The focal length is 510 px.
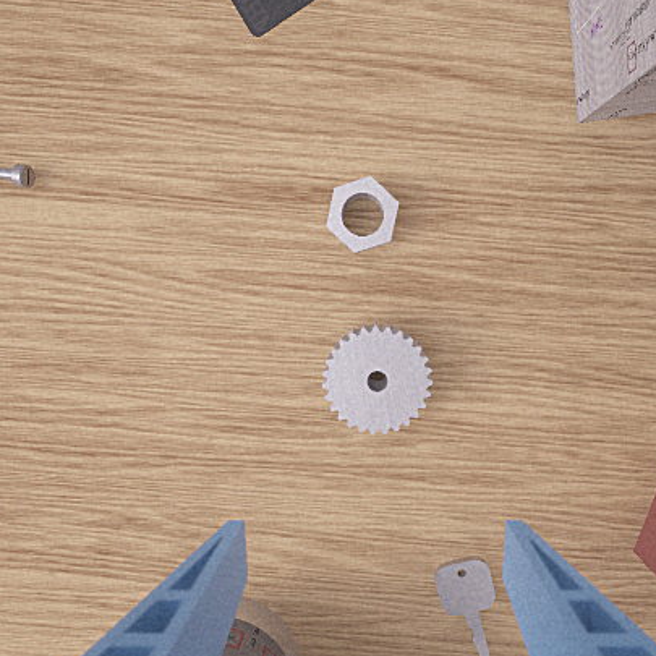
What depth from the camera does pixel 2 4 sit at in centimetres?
22.0

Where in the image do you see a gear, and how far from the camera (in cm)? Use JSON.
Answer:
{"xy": [376, 397], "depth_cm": 19.9}

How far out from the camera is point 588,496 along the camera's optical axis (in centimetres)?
21.7

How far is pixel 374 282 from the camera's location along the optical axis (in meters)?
0.217

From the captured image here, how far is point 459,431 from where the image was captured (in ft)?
0.721

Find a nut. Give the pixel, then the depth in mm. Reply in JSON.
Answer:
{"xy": [357, 193], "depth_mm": 202}

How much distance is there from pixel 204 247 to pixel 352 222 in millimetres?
63

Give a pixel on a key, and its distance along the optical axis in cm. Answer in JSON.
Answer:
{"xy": [467, 595], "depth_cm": 22.3}

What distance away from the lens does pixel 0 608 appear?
24.6 cm

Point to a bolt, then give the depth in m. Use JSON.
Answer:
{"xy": [13, 174], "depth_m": 0.216}

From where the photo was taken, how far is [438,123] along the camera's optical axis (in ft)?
0.686

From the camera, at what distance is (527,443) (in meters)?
0.218

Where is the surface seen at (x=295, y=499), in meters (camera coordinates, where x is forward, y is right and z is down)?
(0.229, -0.014, 0.077)

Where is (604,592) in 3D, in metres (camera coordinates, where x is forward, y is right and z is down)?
(0.221, 0.128, 0.122)

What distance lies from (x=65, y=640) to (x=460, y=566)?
0.619 ft

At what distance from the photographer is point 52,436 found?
0.774 ft

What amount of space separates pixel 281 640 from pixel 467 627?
0.086 meters

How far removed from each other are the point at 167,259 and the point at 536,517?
19.7cm
